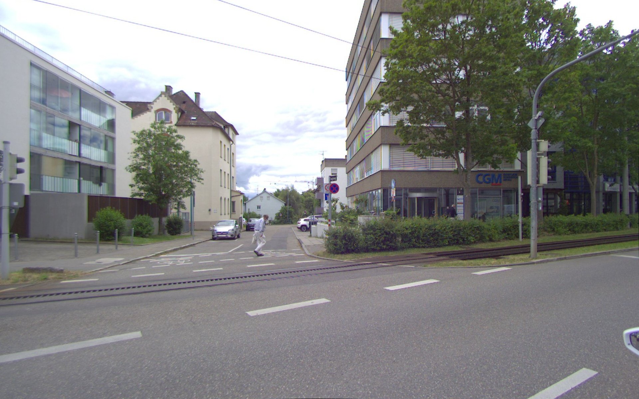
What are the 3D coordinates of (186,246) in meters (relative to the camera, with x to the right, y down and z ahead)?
(-7.14, 2.27, 17.24)

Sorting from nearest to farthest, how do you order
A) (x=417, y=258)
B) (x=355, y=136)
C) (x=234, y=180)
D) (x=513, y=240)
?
(x=417, y=258) → (x=513, y=240) → (x=355, y=136) → (x=234, y=180)

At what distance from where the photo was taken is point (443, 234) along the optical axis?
14.2m

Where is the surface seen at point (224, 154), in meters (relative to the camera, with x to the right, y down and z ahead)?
(-13.24, -6.24, 44.47)

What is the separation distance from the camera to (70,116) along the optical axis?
2398 centimetres

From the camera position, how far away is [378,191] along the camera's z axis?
2586 cm

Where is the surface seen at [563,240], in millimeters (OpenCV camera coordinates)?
(11461, 1786, 15560)

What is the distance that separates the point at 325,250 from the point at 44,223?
1607 cm

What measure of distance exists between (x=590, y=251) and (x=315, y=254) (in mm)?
9574

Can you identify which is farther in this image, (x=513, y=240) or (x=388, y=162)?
(x=388, y=162)

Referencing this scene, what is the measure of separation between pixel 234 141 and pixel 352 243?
44.8m

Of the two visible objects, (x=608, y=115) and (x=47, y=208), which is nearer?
(x=47, y=208)

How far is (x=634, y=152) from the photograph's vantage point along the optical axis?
982 inches

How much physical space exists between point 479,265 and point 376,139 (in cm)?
1885

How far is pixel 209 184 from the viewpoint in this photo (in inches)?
1547

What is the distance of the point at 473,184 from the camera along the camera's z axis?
84.7 ft

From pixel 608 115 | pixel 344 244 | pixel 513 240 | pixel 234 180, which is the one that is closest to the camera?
pixel 344 244

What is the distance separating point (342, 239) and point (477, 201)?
18822mm

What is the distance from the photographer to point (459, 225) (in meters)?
14.9

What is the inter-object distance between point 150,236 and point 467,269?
1900 centimetres

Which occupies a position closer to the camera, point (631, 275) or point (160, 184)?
point (631, 275)

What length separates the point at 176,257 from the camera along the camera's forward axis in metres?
11.7

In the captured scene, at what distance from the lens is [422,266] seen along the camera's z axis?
8.80 meters
